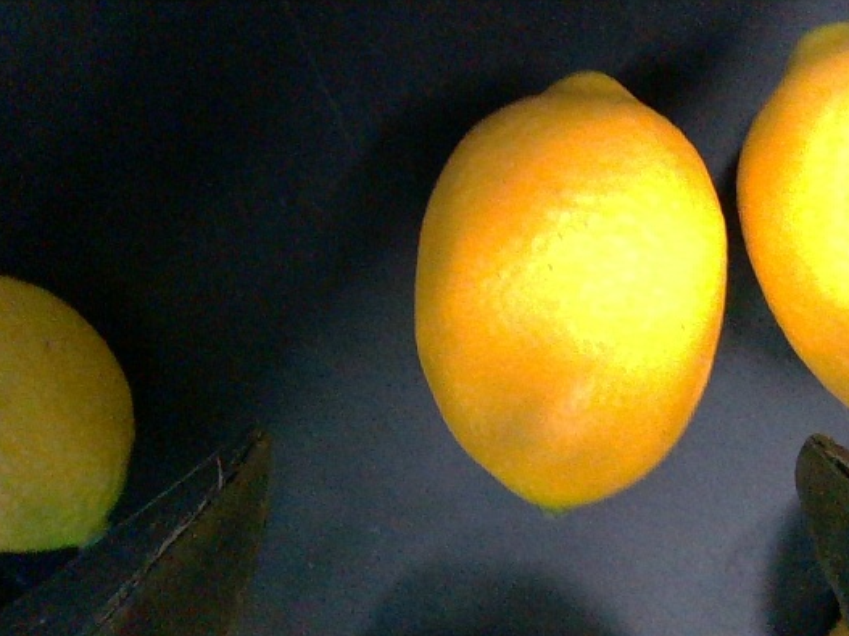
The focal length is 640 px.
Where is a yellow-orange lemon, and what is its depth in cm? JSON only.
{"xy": [569, 287], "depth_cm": 10.3}
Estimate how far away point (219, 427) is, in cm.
19.1
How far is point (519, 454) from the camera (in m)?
0.11
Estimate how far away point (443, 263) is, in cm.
11.6
